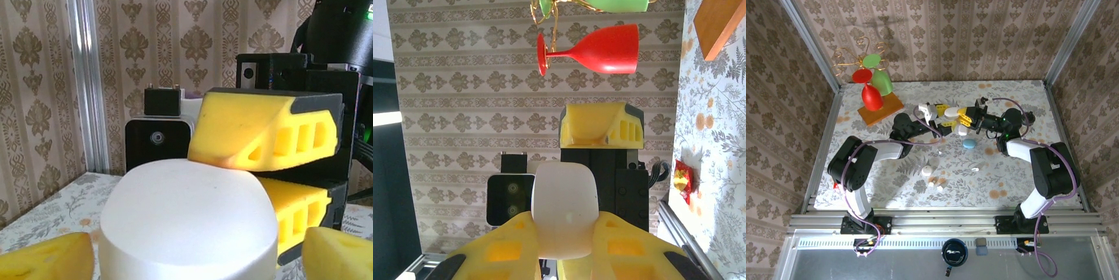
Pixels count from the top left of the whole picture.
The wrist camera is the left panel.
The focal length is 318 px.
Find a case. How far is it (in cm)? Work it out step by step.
Location: (186, 230)
Opposite edges: (98, 241), (278, 241)
Apparent span = 278 - 98 = 180 px
Actual span: about 3.7 cm
Depth = focal length * actual span / apparent span = 318 * 3.7 / 180 = 6.5 cm
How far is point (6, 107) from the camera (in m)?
0.55
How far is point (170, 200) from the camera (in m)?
0.07
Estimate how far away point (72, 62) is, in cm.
70.8
